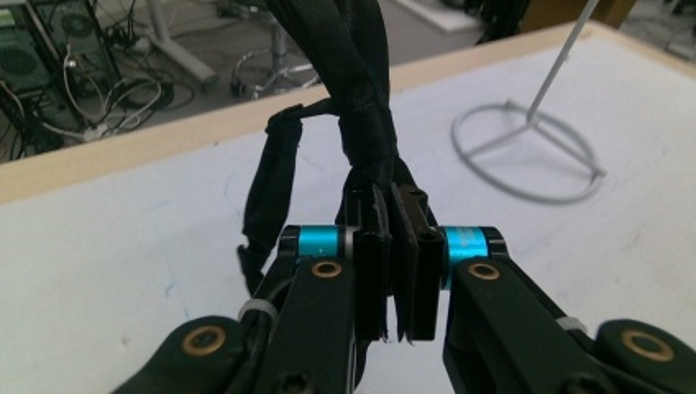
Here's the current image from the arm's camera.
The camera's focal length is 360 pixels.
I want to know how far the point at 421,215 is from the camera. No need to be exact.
9 cm
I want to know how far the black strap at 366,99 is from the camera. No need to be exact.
11 cm
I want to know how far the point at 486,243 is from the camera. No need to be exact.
8 cm
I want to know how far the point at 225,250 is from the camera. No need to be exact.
23 cm
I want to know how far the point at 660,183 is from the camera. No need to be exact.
32 cm
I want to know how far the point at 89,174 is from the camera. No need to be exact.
29 cm
